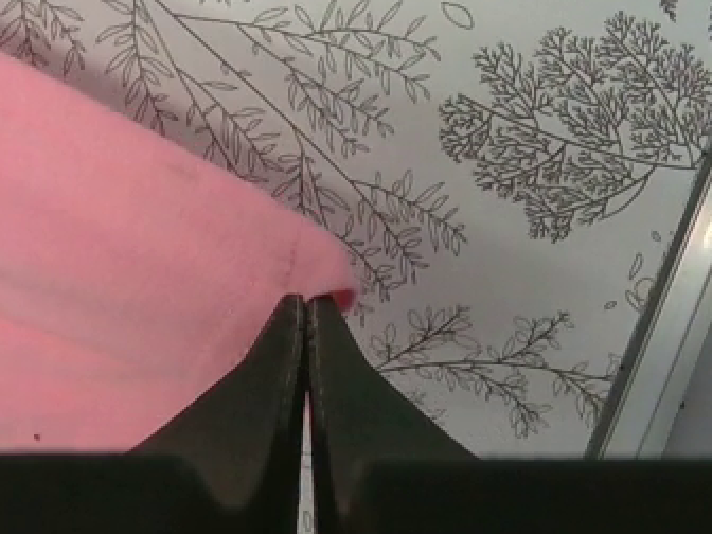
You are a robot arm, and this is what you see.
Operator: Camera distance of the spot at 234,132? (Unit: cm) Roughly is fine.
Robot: 21 centimetres or so.
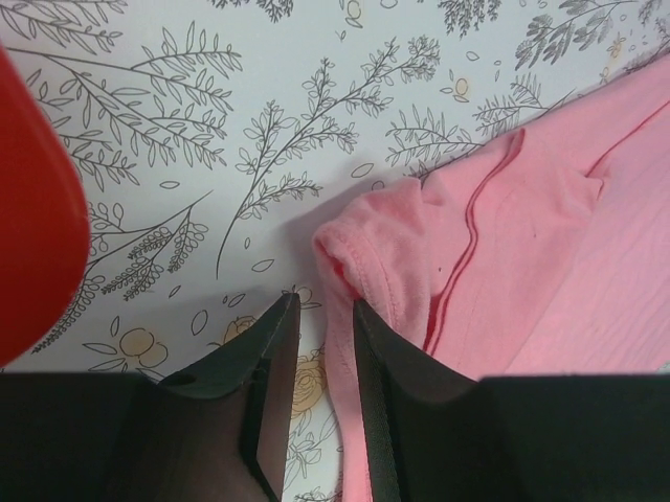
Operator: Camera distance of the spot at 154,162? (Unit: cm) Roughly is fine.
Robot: 13 centimetres or so.
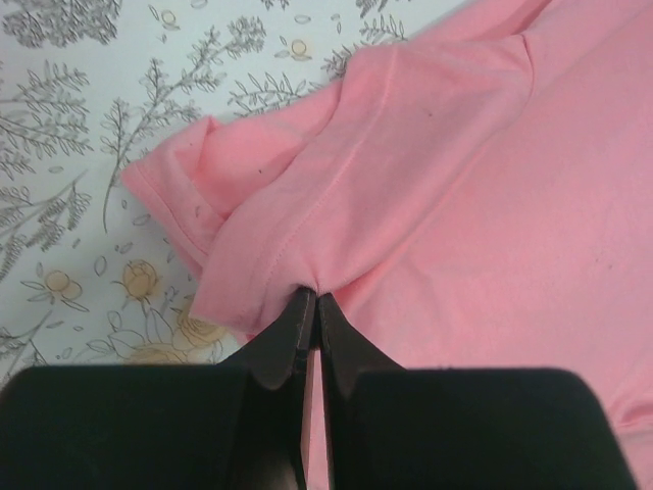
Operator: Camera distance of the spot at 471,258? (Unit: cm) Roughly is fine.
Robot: 25 centimetres or so.
